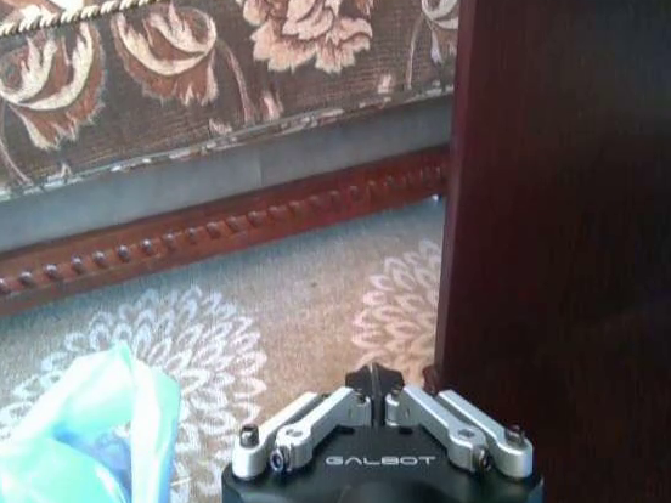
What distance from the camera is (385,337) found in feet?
2.346

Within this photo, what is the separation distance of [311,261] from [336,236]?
3.45 inches

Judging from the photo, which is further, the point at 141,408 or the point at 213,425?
the point at 213,425

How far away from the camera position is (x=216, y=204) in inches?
29.40

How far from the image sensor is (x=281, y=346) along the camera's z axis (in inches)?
28.47

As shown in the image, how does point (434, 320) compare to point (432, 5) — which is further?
point (434, 320)

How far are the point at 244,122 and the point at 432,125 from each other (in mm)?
391

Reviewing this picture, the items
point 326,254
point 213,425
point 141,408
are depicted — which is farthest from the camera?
point 326,254

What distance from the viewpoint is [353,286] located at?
811mm

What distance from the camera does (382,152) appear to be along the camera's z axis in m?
0.802

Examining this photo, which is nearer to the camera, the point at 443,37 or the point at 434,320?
the point at 443,37

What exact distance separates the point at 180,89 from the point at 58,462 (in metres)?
0.409

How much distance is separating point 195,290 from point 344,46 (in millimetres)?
490

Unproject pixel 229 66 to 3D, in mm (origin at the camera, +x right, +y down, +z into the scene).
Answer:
(-154, -202, 580)

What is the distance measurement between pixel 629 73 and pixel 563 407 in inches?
12.30

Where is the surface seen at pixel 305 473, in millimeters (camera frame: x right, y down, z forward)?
(-9, 50, 120)

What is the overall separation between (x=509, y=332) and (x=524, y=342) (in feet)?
0.124

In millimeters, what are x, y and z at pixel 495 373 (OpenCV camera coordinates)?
(227, 130, 554)

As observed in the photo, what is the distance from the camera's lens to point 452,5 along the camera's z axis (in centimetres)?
64.0

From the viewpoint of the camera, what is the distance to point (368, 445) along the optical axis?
133 millimetres

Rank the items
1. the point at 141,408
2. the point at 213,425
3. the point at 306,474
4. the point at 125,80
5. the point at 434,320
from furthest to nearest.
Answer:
the point at 434,320 > the point at 213,425 > the point at 125,80 > the point at 141,408 > the point at 306,474

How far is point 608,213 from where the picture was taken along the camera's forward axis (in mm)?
492

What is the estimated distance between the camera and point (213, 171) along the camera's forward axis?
720mm
